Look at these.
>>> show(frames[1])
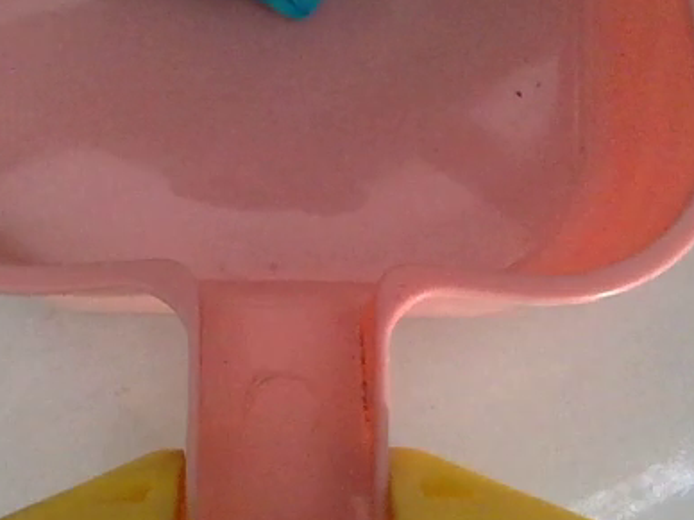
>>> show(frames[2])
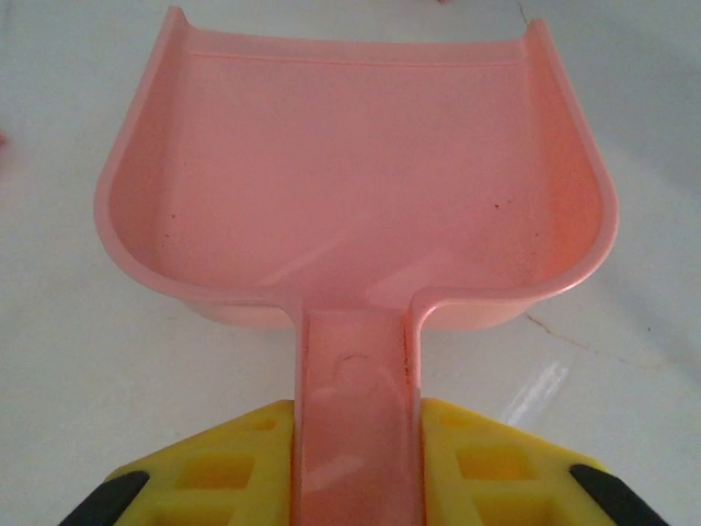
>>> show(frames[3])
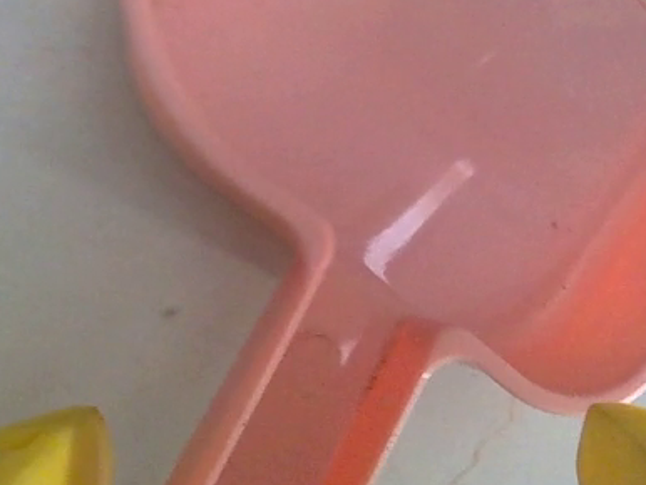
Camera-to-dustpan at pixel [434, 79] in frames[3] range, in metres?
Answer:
Estimated at 0.144 m.
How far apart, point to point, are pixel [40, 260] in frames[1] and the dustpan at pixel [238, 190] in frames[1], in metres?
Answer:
Straight line: 0.039 m.
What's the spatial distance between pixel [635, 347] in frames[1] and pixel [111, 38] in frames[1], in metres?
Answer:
Approximately 0.116 m.
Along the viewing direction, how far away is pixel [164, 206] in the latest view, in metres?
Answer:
Looks like 0.123 m.
